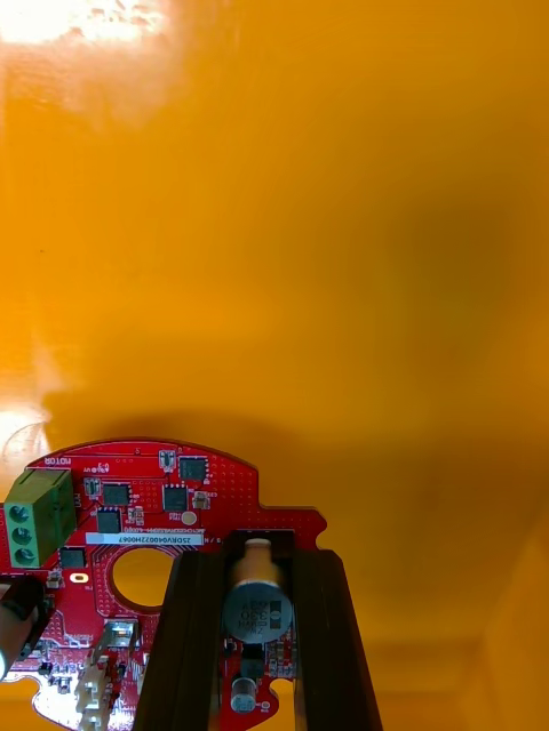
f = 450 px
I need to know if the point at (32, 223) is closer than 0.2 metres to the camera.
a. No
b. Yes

b

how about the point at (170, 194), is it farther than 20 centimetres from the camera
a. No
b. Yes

a

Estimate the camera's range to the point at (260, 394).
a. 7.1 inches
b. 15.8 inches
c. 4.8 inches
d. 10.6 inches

c

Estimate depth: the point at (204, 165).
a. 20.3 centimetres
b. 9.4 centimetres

b

